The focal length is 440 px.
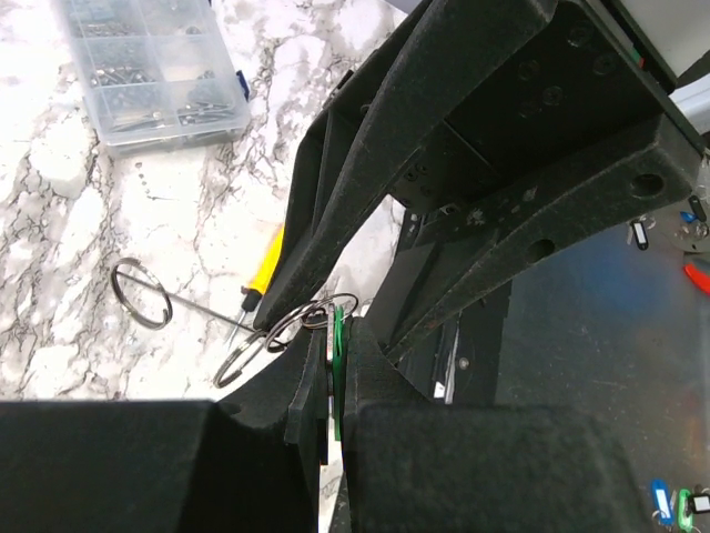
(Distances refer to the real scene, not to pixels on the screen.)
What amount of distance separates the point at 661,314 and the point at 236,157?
24.35 inches

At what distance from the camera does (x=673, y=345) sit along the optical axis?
0.616 m

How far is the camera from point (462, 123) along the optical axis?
13.9 cm

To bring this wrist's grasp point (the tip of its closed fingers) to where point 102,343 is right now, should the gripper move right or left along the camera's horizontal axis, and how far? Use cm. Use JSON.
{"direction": "left", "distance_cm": 20.6}

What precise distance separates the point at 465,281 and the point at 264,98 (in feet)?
1.371

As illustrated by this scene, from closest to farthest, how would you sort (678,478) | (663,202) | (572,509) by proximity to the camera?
(572,509)
(663,202)
(678,478)

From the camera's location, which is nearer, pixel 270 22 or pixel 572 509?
pixel 572 509

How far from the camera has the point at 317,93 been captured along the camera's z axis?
1.670 ft

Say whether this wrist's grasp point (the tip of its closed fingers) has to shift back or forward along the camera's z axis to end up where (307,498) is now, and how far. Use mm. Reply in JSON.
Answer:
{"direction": "back", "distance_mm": 73}

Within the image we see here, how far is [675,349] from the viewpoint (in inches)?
24.21

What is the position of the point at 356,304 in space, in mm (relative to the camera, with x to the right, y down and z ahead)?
(-2, 32, 423)

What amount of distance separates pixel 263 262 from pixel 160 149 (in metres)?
0.148

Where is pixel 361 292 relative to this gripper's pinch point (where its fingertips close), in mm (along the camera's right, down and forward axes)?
(9, 3, 310)

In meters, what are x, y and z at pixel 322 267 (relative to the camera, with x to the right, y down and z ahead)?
(-0.011, -0.001, 0.135)

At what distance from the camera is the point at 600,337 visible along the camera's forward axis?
56.7 centimetres

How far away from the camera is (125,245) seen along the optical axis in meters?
0.386

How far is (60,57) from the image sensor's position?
0.410 meters

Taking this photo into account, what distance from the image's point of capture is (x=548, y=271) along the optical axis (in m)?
0.563

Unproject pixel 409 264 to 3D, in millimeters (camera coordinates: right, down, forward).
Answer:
(20, -3, 166)

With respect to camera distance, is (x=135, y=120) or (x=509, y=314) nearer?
(x=135, y=120)

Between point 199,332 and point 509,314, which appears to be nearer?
point 199,332

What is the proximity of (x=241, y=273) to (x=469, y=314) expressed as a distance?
0.845ft

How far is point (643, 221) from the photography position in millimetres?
656

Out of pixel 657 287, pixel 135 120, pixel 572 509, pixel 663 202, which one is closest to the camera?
pixel 572 509

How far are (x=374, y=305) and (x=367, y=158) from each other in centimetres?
6.7

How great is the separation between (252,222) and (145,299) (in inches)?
4.81

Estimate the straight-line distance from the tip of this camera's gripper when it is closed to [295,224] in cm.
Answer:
4.2
